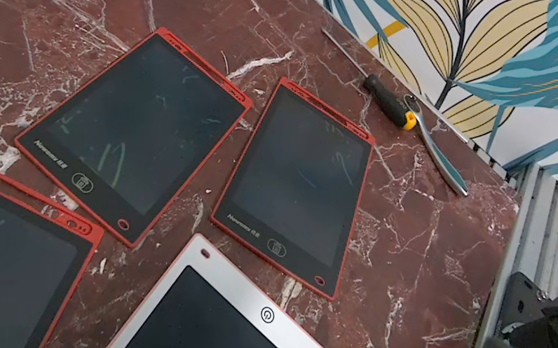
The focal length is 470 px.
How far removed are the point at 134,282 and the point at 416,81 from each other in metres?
0.565

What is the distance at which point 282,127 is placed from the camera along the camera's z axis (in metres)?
0.564

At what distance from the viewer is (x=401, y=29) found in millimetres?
748

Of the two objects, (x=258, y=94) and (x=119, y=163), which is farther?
(x=258, y=94)

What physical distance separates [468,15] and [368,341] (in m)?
0.454

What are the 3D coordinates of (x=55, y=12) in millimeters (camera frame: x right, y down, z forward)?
(-254, -170, 492)

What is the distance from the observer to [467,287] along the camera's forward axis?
584 mm

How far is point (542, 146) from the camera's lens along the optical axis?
0.741 meters

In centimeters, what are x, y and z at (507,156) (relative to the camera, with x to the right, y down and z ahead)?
(35.7, -3.3, 78.2)

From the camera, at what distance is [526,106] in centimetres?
72.0

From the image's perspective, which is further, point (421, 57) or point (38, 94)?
point (421, 57)

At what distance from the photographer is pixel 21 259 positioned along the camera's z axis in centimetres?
37.5

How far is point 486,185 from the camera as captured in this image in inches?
27.09

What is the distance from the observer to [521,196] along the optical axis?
715mm

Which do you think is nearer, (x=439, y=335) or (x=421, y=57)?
(x=439, y=335)

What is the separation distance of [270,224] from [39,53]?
293 millimetres

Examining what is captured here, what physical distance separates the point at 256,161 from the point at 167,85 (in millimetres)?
128

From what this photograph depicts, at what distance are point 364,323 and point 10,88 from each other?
1.342ft

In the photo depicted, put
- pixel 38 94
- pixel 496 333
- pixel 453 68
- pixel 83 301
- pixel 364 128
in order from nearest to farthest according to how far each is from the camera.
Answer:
pixel 83 301 < pixel 38 94 < pixel 496 333 < pixel 364 128 < pixel 453 68

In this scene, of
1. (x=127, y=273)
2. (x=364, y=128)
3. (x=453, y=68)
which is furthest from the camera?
(x=453, y=68)

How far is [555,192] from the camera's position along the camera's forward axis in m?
0.747

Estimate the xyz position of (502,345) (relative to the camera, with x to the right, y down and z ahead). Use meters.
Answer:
(0.042, 0.029, 0.100)

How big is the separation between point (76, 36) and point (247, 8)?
0.808ft
